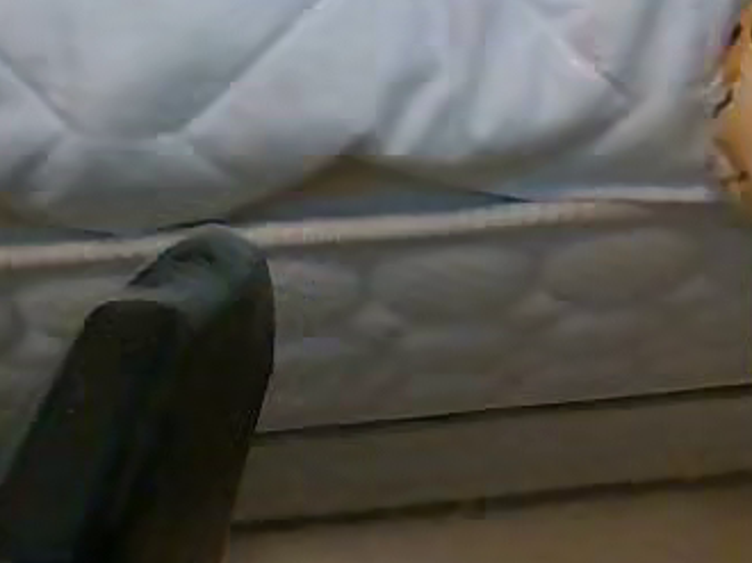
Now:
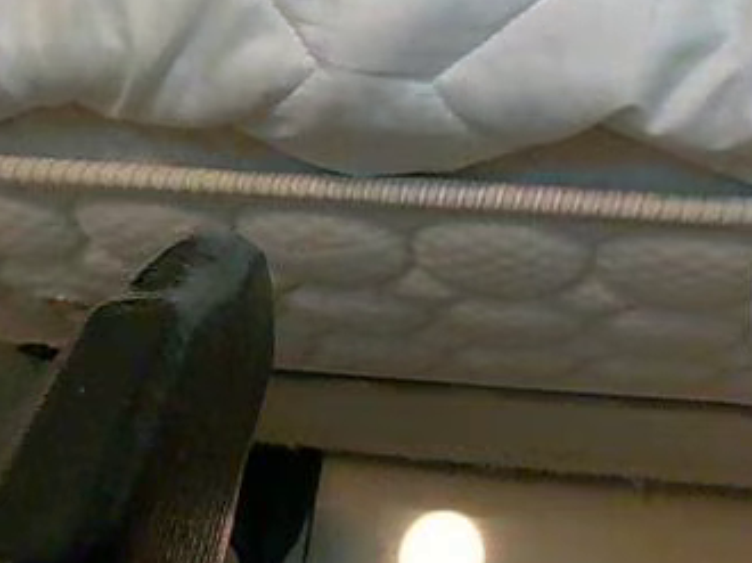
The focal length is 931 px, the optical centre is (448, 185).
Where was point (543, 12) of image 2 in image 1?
[276, 59]
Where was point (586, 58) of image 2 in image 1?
[321, 96]
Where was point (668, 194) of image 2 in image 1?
[420, 212]
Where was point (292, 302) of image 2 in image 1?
hidden
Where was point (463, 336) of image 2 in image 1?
hidden
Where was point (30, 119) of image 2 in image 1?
out of view
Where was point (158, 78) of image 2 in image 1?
out of view
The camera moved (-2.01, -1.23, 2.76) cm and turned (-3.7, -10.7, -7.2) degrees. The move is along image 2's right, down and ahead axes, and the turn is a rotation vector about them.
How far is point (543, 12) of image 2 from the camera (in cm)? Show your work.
Same point in image 1: (276, 59)
Lens distortion: small
Corrected for the turn = (276, 59) rotated by (3.7, 10.7, 7.2) degrees = (471, -10)
Shift in x = 471 - 543 = -72 px
Pixels from centre = 471 - 448 = 23 px
Depth = (focal length * move right - pixels from centre * move ahead) / shift = (931 * (-2.01) - 23 * 2.76) / (-72) = (-1871.31 - 63.48) / (-72) = -1934.79 / (-72) = 26.9 cm
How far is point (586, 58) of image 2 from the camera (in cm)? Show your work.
Same point in image 1: (321, 96)
Lens distortion: small
Corrected for the turn = (321, 96) rotated by (3.7, 10.7, 7.2) degrees = (511, 31)
Shift in x = 511 - 586 = -75 px
Pixels from centre = 511 - 448 = 63 px
Depth = (focal length * move right - pixels from centre * move ahead) / shift = (931 * (-2.01) - 63 * 2.76) / (-75) = (-1871.31 - 173.88) / (-75) = -2045.19 / (-75) = 27.3 cm
